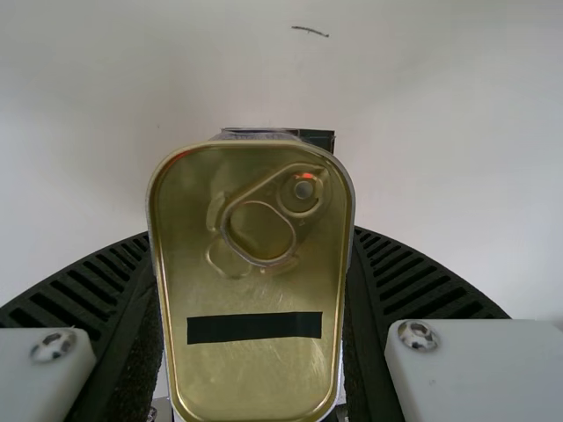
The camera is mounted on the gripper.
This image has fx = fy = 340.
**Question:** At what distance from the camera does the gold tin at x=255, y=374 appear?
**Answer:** Approximately 4.1in.

